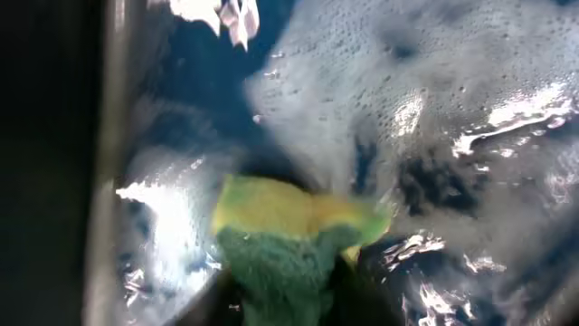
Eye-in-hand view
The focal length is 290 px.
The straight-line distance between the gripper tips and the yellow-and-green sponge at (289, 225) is 2.3 cm.
